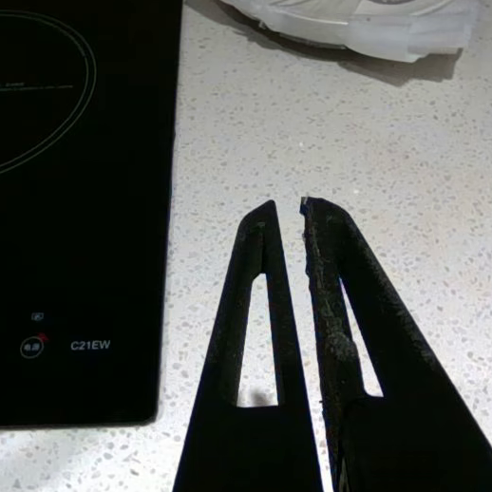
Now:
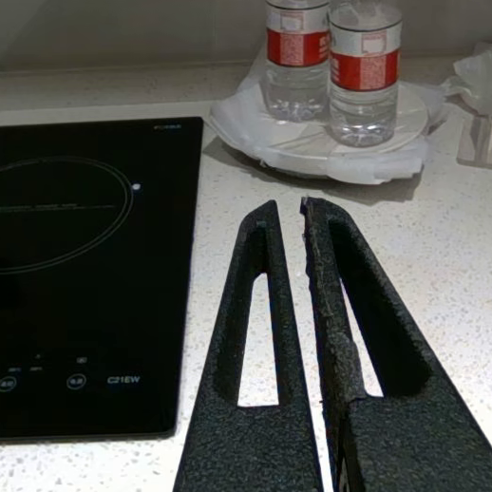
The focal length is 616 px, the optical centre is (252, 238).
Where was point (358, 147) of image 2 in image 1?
[387, 4]
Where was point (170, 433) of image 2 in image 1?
[151, 419]
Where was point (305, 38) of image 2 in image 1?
out of view
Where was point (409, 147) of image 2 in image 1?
[455, 8]
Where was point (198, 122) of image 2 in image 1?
out of view
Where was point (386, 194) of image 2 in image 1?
[419, 70]
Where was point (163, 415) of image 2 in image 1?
[142, 396]
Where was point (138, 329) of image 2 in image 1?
[107, 270]
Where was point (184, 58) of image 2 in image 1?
out of view
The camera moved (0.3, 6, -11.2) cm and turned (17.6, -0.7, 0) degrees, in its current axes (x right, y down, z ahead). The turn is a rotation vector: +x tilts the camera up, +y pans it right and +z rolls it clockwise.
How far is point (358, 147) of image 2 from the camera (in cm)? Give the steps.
In image 1: (387, 4)
Lens distortion: small
With the camera's turn undone = (387, 4) rotated by (-17.6, 0.7, 0) degrees = (386, 203)
Disparity in y = 203 - 147 = 56 px
Pixels from centre = 203 - 238 = -35 px
Depth = (focal length * move down - pixels from centre * move ahead) / disparity = (616 * 6 - (-35) * (-11.2)) / 56 = (3696 - 392) / 56 = 3304 / 56 = 59.0 cm
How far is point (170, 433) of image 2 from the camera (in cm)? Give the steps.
In image 1: (151, 419)
Lens distortion: small
With the camera's turn undone = (151, 419) rotated by (-17.6, 0.7, 0) degrees = (144, 652)
Disparity in y = 652 - 433 = 219 px
Pixels from centre = 652 - 238 = 414 px
Depth = (focal length * move down - pixels from centre * move ahead) / disparity = (616 * 6 - 414 * (-11.2)) / 219 = (3696 - (-4636.8)) / 219 = 8332.8 / 219 = 38.0 cm
